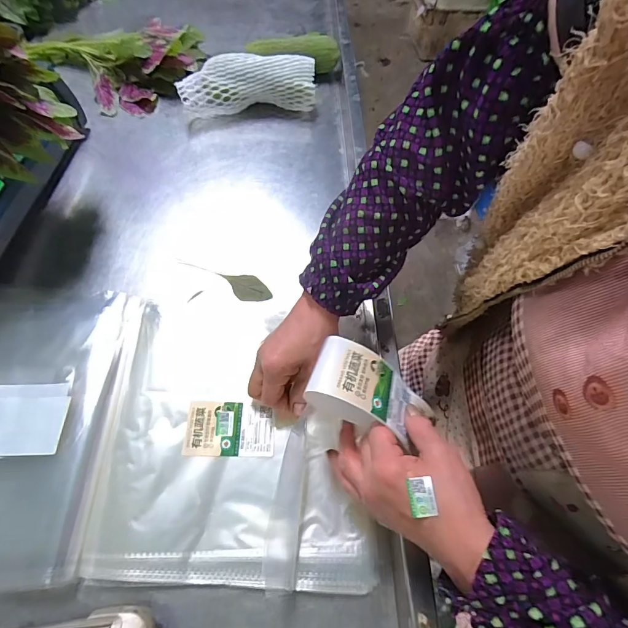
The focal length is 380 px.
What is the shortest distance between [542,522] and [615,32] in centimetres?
36.2

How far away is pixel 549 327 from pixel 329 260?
17.9cm

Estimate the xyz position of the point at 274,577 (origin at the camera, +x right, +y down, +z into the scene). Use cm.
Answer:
(-3.5, 23.0, 32.9)

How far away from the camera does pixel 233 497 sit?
0.359 metres

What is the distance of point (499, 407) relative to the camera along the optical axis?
35.2 cm

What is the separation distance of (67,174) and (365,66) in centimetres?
200.5

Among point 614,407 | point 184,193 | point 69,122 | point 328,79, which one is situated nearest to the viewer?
point 614,407

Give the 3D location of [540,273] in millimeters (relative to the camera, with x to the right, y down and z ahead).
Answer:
(137, -24, 228)

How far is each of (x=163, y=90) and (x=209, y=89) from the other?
102 mm

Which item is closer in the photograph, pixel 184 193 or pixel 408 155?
pixel 408 155

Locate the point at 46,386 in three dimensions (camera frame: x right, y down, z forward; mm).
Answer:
(-276, 75, 388)

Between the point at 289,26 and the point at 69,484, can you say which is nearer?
the point at 69,484

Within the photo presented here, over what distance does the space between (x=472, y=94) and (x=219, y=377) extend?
348 millimetres

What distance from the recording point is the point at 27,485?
34.7cm

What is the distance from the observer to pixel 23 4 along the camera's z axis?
0.705 m

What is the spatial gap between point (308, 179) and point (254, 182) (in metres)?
0.083

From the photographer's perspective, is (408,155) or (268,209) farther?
(268,209)

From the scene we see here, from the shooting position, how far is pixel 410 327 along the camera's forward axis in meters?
1.354

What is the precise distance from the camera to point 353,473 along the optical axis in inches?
12.47

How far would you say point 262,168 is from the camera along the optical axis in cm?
57.7

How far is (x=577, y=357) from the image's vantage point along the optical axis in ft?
0.664

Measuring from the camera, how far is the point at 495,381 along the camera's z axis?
0.360m

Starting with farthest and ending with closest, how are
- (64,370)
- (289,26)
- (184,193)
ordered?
1. (289,26)
2. (184,193)
3. (64,370)
